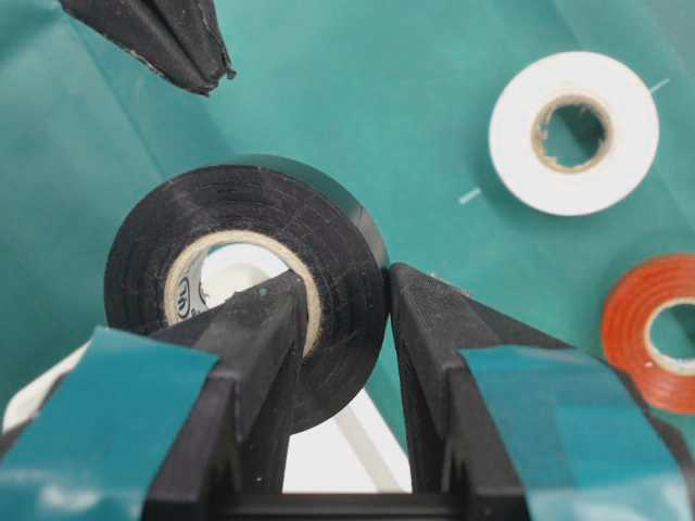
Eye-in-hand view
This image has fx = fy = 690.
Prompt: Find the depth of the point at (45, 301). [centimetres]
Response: ~45.3 centimetres

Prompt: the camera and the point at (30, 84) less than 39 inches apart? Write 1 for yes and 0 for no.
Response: 1

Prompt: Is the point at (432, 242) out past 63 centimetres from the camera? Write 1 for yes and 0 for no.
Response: 0

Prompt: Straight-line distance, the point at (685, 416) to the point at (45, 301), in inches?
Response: ~15.2 inches

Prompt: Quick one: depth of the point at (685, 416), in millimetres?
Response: ~343 millimetres

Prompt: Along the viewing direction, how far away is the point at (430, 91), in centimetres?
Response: ~35.9 centimetres

